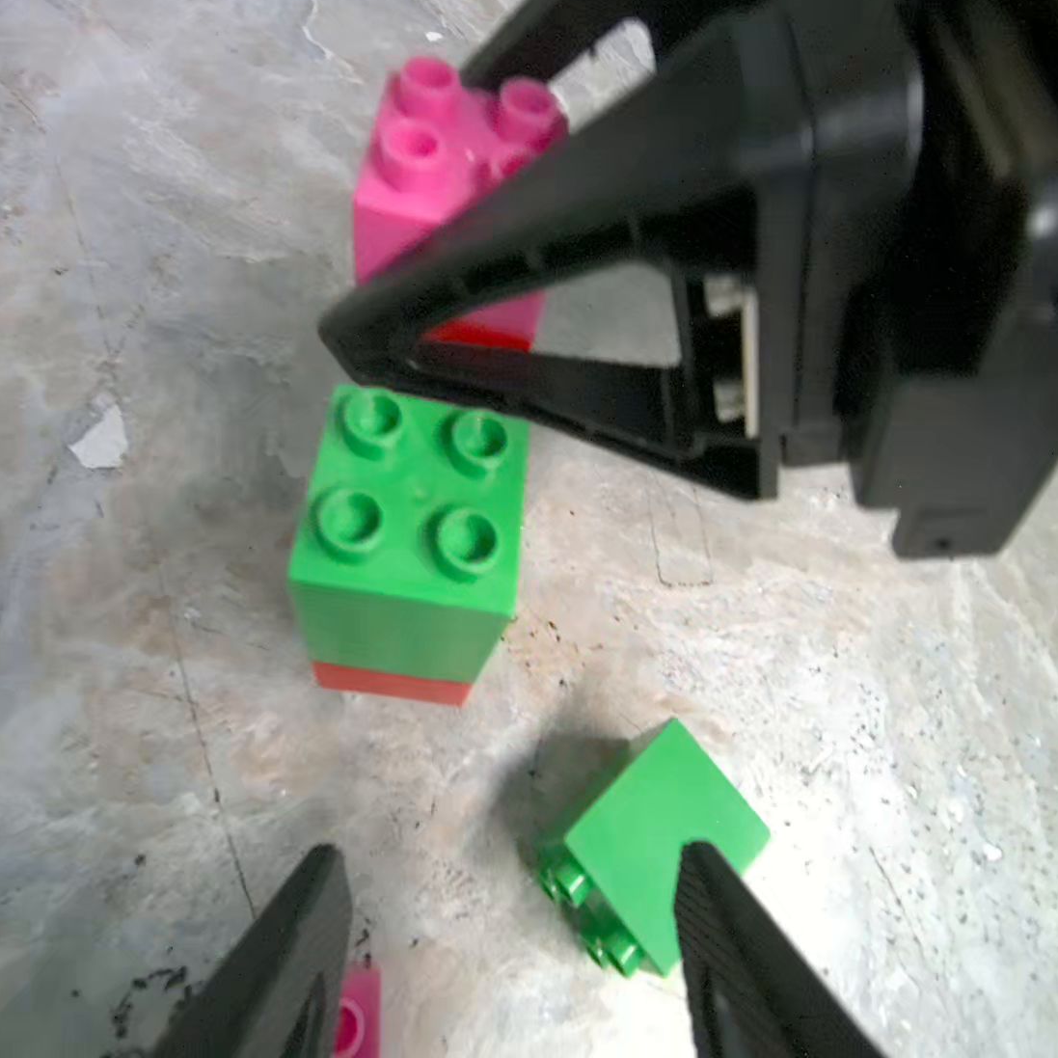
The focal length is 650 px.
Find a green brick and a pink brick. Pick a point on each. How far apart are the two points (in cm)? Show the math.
Green brick: pixel (411, 525), depth: about 9.5 cm
Pink brick: pixel (456, 139), depth: about 10.3 cm
Difference in the image plane: about 5.7 cm
Depth difference = 10.3 - 9.5 = 0.8 cm
Total distance = sqrt(difference in the image plane^2 + depth difference^2) = sqrt(5.7^2 + 0.8^2) = 5.8 cm
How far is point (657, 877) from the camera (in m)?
0.138
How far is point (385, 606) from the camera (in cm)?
9.5
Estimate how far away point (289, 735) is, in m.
0.166
